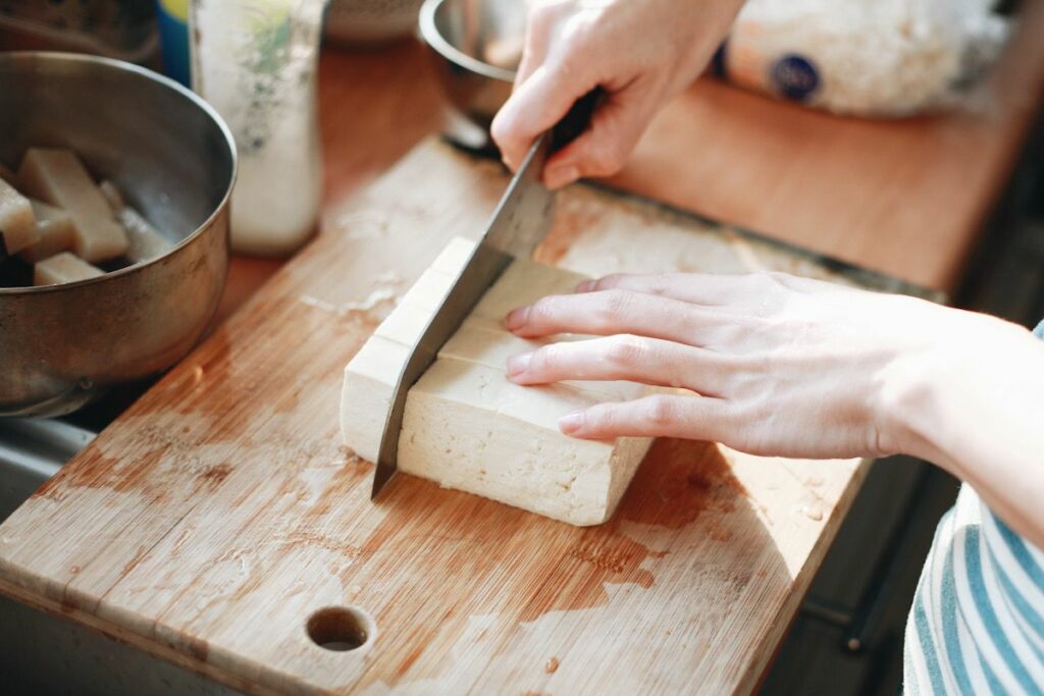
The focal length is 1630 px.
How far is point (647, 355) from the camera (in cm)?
68.3
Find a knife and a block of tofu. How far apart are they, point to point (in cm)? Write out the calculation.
Knife: at (485, 266), depth: about 74.5 cm
Block of tofu: at (487, 404), depth: about 69.8 cm
Gap across the image: about 6.1 cm
Depth gap = 74.5 - 69.8 = 4.7 cm
Straight-line distance = sqrt(gap across the image^2 + depth gap^2) = sqrt(6.1^2 + 4.7^2) = 7.7 cm
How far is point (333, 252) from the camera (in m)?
0.833
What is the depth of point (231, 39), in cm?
77.6
